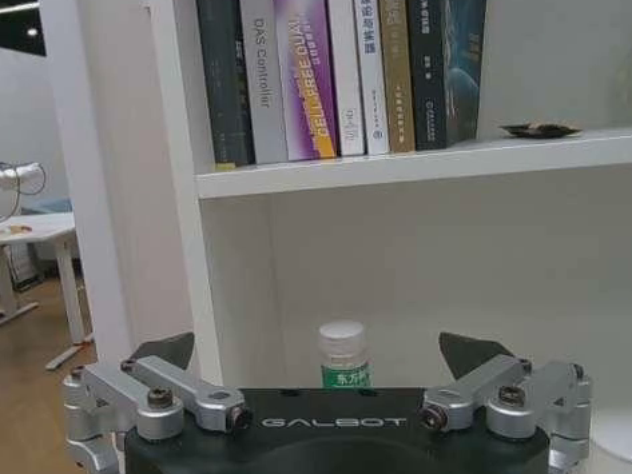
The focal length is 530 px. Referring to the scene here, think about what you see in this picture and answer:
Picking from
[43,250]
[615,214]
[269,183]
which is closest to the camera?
[269,183]

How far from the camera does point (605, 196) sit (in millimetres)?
578

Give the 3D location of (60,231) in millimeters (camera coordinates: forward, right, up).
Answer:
(2854, -1423, 30)

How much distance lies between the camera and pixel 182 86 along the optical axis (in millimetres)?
374

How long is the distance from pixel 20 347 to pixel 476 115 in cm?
323.0

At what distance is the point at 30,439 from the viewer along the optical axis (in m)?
2.056

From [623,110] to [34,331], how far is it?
355.4cm

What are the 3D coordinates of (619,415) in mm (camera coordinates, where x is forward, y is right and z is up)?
(462, 258, -152)

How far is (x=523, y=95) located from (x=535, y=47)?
0.163 feet

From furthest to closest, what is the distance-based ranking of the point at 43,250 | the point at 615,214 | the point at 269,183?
the point at 43,250
the point at 615,214
the point at 269,183

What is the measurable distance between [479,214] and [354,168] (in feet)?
0.896

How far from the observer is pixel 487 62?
560 mm

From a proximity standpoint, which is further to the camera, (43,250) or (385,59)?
(43,250)

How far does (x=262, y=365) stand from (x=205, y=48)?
0.317 metres

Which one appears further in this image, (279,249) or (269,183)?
(279,249)

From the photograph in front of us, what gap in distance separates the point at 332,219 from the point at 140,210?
0.788ft

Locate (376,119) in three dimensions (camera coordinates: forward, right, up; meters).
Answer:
(0.411, 0.047, 0.092)

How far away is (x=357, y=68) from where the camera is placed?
16.03 inches

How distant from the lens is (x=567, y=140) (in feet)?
1.172

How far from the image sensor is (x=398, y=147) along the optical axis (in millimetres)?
409

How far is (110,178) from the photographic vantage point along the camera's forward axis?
2.112 feet

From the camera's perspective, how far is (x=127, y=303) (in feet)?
2.213

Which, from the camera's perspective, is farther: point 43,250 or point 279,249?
point 43,250
